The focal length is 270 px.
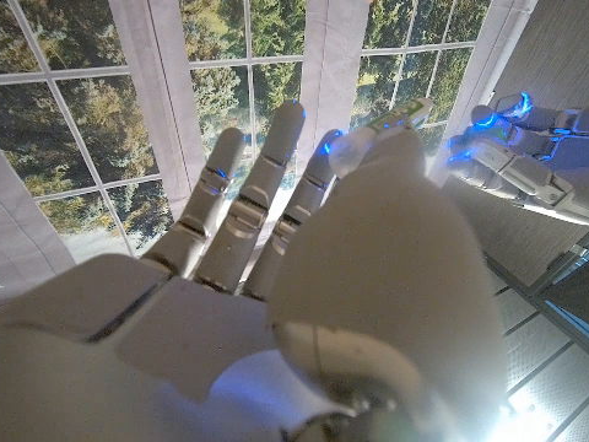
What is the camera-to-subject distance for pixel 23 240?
0.55m

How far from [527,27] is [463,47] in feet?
4.03

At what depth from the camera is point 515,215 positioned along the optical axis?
1.87m

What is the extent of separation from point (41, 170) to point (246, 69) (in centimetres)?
41.7

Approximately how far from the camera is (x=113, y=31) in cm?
42.8

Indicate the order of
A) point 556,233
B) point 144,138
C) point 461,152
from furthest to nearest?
point 556,233 → point 144,138 → point 461,152

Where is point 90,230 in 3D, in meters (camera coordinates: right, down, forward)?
(-0.455, 0.020, 0.595)

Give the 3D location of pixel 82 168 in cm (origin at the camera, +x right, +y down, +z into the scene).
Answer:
(-40.8, -9.2, 51.8)

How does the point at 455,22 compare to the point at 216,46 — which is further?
the point at 455,22

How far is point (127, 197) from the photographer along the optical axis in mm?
588

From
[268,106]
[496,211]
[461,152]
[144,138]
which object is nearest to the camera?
[461,152]

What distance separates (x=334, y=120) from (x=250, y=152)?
225mm

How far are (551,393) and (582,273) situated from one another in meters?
0.67

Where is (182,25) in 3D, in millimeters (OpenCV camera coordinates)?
(-188, -301, 462)

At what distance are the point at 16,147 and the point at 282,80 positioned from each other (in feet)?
1.62

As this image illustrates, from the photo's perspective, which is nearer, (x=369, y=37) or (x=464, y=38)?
(x=369, y=37)

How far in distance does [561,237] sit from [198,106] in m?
2.19

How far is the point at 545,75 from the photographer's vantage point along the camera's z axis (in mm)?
1542

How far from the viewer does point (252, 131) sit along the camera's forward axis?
2.051ft

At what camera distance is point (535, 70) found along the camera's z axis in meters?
1.57

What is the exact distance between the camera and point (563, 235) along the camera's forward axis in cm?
171.3

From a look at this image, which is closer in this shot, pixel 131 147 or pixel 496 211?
pixel 131 147

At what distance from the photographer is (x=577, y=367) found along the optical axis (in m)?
1.63
